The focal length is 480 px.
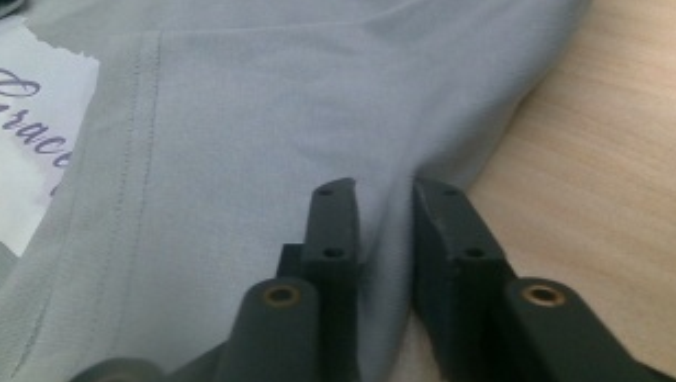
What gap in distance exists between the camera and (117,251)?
11.9 cm

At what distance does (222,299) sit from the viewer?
0.09m

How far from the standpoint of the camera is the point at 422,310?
0.09 metres

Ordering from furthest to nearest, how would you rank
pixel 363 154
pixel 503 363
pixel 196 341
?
pixel 363 154
pixel 196 341
pixel 503 363

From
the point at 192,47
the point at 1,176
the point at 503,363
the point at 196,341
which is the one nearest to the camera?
the point at 503,363

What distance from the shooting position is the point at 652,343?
0.324 feet

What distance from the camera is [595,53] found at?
0.14 m

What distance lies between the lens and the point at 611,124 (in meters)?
0.13

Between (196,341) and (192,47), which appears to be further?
(192,47)

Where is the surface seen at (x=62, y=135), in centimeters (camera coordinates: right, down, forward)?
(-8.2, -1.7, 14.2)

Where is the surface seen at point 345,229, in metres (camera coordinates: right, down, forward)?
(0.001, 0.007, 0.081)

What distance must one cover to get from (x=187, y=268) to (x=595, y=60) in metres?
0.13

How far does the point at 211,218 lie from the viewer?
10.1 centimetres

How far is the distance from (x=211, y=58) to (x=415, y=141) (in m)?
0.08

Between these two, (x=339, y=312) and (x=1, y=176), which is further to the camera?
(x=1, y=176)

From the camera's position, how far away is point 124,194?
128mm

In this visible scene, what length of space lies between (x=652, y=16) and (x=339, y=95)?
4.15 inches

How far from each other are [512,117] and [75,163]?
4.72 inches

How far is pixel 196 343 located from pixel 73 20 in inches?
5.44

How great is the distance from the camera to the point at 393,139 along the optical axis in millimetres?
113

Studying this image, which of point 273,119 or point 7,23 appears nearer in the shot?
point 273,119

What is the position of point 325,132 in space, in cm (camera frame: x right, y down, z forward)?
(-0.3, -1.4, 11.7)

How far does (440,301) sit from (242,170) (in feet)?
0.21
